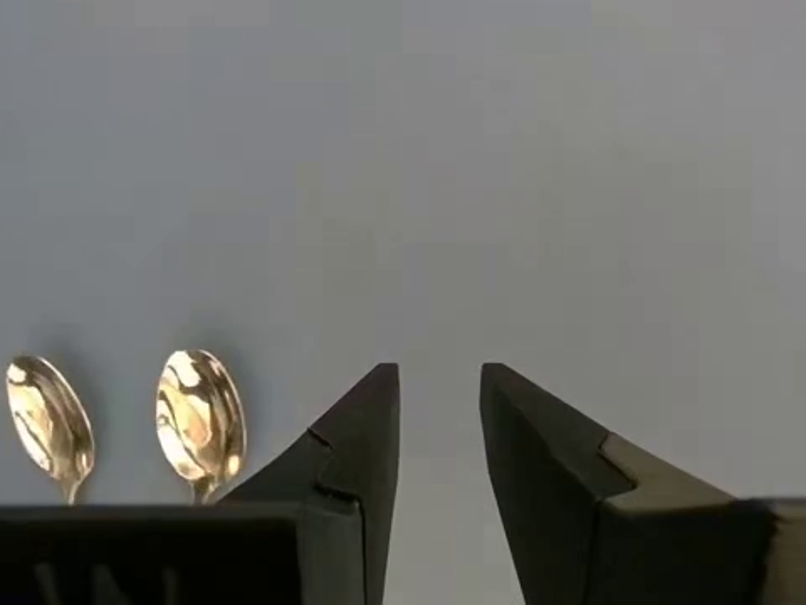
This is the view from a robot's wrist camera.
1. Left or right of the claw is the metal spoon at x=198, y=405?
left
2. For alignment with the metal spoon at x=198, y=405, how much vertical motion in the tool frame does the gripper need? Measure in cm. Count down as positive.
4.7
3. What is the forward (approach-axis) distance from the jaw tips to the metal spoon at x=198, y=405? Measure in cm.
7.2
